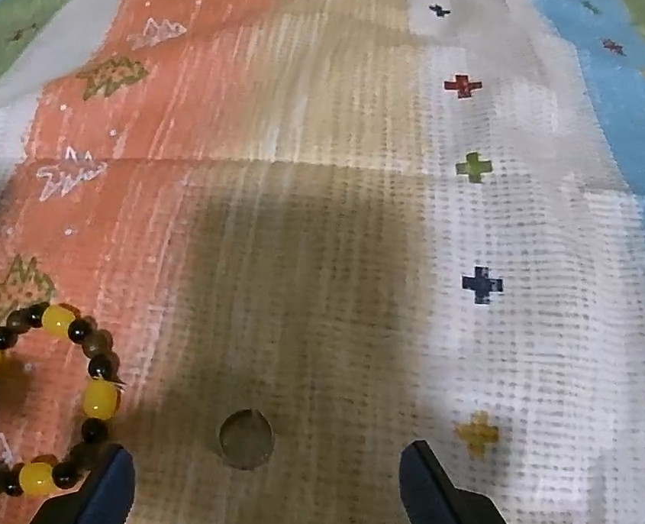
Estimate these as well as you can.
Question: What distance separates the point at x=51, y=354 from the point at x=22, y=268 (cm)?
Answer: 4.9 centimeters

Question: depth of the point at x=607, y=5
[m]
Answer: 0.327 meters

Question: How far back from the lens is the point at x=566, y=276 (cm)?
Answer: 17.3 centimeters

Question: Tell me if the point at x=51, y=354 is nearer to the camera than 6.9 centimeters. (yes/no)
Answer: no

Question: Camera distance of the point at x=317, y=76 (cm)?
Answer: 23.6 centimeters

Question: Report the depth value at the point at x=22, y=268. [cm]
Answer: 18.0 centimeters

